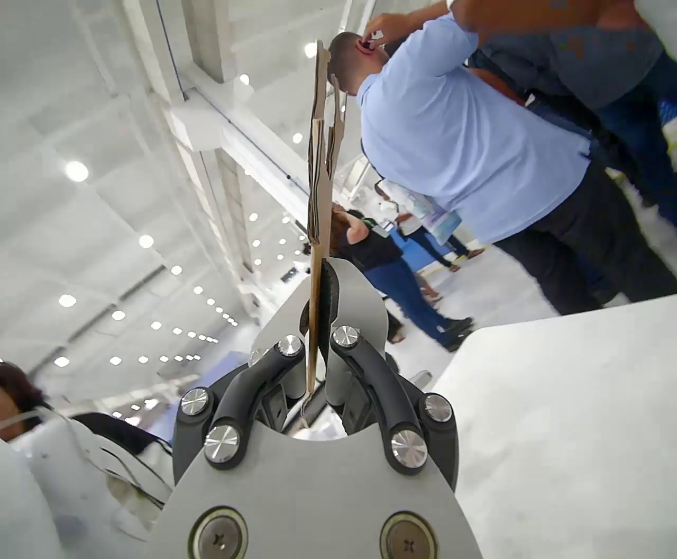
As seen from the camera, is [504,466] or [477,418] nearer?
[504,466]

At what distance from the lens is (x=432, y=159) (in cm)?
78.2

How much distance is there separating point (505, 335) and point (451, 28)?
762mm

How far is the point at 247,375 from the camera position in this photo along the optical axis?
7.4 centimetres

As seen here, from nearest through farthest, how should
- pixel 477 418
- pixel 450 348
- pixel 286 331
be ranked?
pixel 286 331 → pixel 477 418 → pixel 450 348

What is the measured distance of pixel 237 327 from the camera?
6.72 metres

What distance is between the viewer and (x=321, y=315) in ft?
0.38

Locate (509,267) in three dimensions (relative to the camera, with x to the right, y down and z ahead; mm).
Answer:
(1772, -42, 2318)

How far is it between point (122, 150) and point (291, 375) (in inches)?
155.91

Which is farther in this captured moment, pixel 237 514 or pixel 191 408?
pixel 191 408

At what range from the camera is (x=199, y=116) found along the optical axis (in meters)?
2.70

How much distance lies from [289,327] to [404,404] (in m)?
0.05

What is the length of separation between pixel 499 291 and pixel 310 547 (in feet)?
8.50

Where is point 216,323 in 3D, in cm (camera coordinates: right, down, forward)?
(-279.7, 134.3, 658.6)

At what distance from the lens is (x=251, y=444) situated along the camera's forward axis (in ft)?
0.20

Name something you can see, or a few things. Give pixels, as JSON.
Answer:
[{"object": "carton", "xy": [318, 175]}]

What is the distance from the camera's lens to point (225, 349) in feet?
21.47

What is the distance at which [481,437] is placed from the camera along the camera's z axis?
0.45 metres
